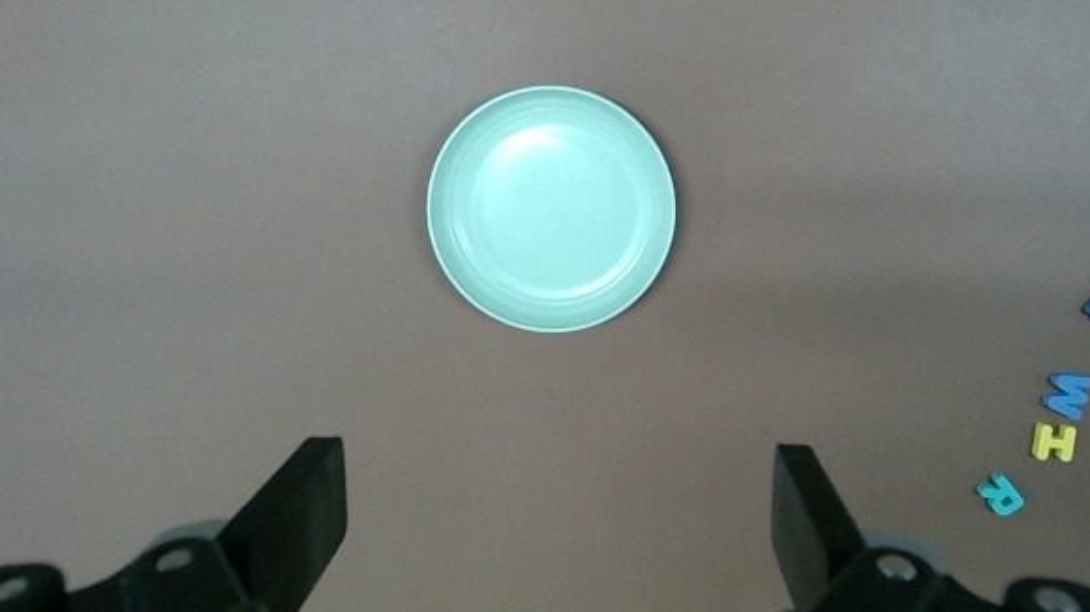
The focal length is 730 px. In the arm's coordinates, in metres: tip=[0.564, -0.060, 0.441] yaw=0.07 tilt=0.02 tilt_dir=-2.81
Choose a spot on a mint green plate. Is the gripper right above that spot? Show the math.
Mint green plate: pixel (552, 196)
Where the gripper would land: (604, 230)
Gap right in the image ~ -0.043 m
Gap up in the image ~ 0.029 m
Image right, in the arm's axes = (cos(yaw), sin(yaw)) = (cos(0.07), sin(0.07)) = (0.998, 0.070)
Image up, in the arm's axes = (-sin(yaw), cos(yaw)) = (-0.070, 0.998)
Move = gap right * image right + gap up * image up = -0.043 * (0.998, 0.070) + 0.029 * (-0.070, 0.998) = (-0.045, 0.026) m
Goal = tip + move = (0.564, -0.060) + (-0.045, 0.026) = (0.519, -0.034) m
Length of the move = sqrt((-0.045)**2 + 0.026**2) = 0.052 m
Lined up (within 0.02 m)? 0.052 >= 0.02, so no
